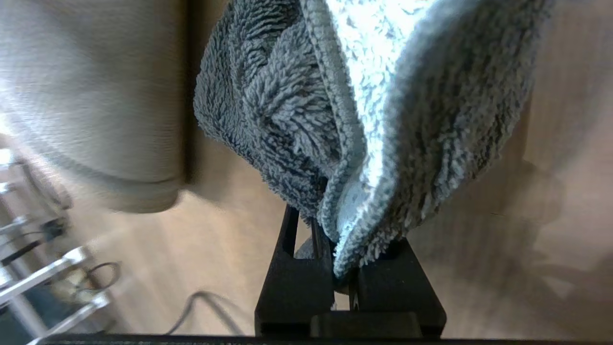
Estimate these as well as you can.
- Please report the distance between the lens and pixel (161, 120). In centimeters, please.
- Around 20.5 cm.
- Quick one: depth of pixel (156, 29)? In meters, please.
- Close to 0.168 m.
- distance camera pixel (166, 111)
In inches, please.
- Around 8.1 in.
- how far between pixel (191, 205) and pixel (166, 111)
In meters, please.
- Estimated: 0.120 m.
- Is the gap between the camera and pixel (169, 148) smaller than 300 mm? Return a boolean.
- True
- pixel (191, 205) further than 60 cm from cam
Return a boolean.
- False
